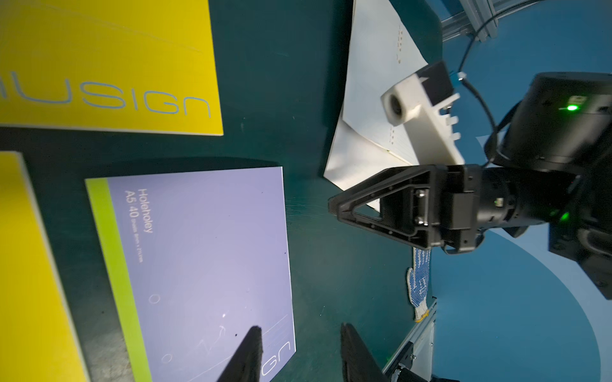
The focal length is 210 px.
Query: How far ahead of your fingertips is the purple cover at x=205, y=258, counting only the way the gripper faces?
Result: 7.8 cm.
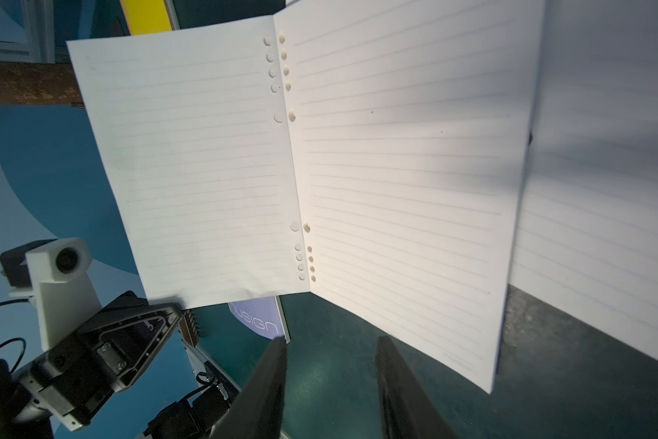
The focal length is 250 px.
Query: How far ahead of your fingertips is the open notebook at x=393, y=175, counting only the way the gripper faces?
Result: 8.3 cm.
